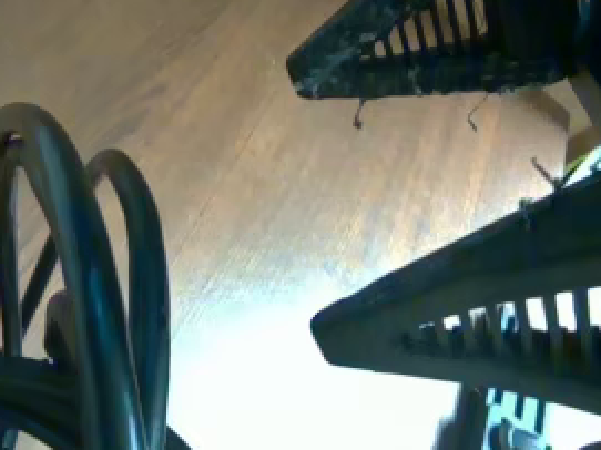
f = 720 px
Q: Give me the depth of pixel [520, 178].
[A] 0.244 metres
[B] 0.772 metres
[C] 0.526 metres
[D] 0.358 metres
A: [B] 0.772 metres
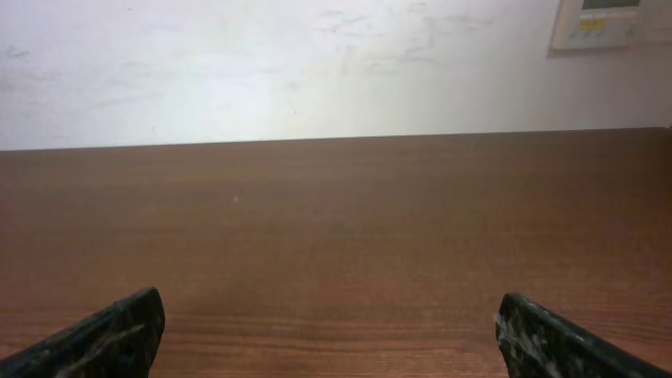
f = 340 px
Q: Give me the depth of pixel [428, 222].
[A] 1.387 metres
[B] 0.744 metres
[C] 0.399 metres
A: [C] 0.399 metres
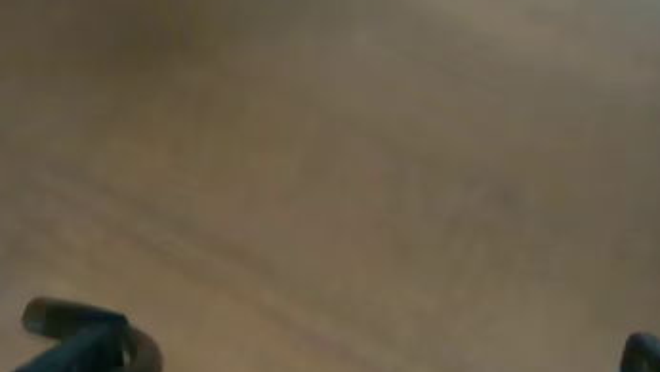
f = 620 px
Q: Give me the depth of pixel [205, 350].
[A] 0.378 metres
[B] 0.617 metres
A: [A] 0.378 metres
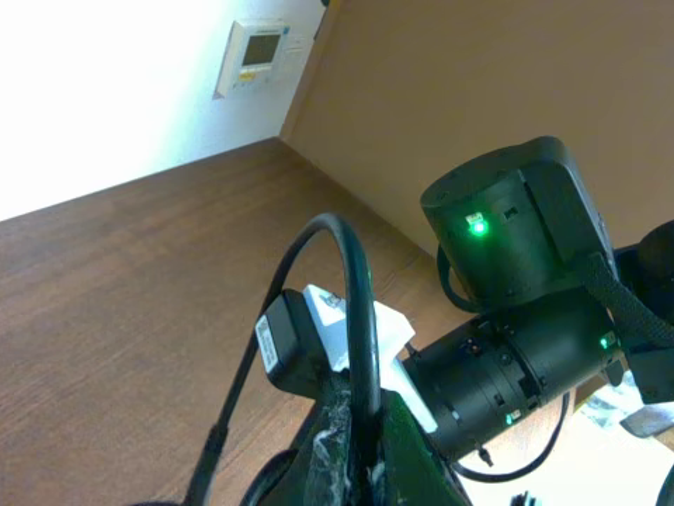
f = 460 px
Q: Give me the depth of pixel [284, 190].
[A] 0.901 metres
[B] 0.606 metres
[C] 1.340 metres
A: [A] 0.901 metres
